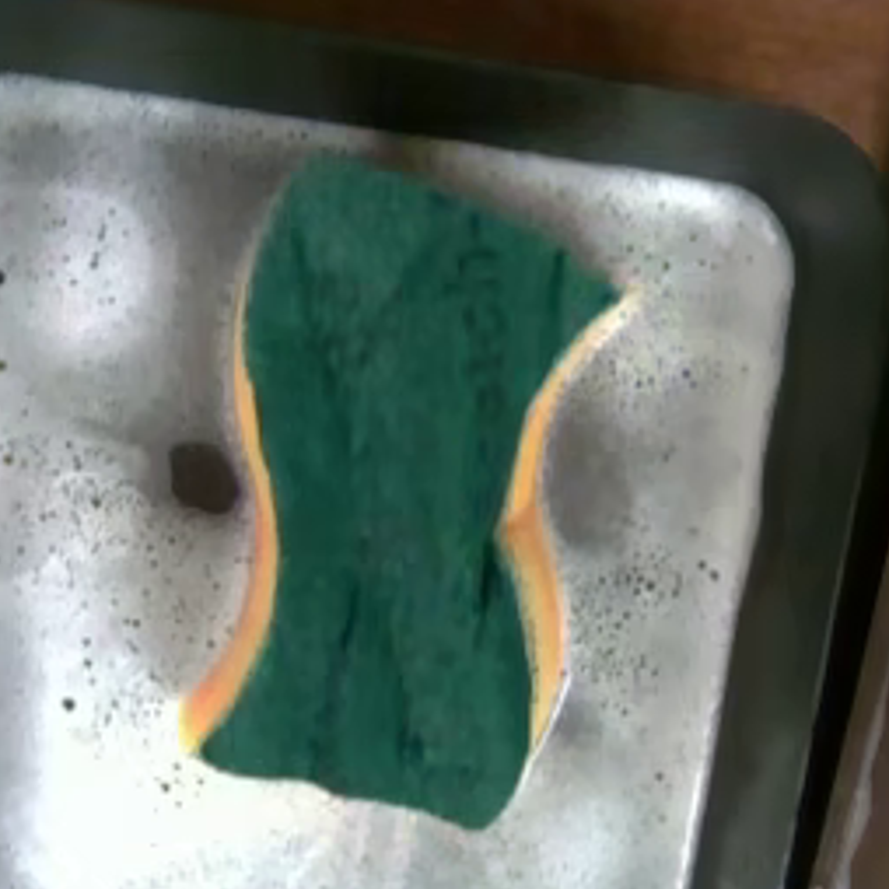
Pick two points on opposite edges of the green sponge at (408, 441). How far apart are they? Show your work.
Physical size ~ 11.2 cm
Edge pixels: (356, 796), (445, 194)
Apparent size = sqrt((445 - 356)**2 + (796 - 194)**2) = 609 px
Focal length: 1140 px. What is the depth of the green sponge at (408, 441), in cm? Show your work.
Depth = focal length * physical size / apparent size = 1140 * 11.2 / 609 = 21.0 cm
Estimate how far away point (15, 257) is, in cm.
22.3
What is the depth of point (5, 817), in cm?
24.0
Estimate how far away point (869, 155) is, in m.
0.239
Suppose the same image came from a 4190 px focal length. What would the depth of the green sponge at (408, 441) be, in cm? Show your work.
Depth = focal length * physical size / apparent size = 4190 * 11.2 / 609 = 77.1 cm
